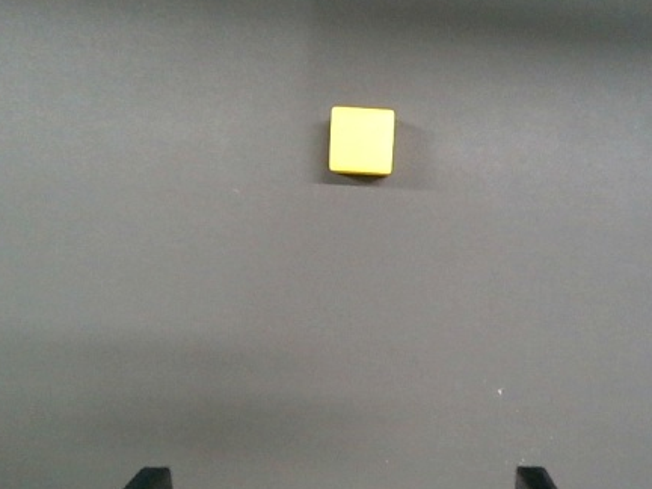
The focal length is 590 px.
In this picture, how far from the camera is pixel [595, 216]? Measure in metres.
0.502 metres
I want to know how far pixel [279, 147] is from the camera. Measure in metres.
0.522 metres
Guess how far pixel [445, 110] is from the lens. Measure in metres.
0.507 metres
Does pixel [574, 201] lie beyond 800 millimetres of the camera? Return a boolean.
false
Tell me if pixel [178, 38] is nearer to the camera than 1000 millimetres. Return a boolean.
true
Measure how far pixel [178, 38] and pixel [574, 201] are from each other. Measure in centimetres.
37.2 centimetres
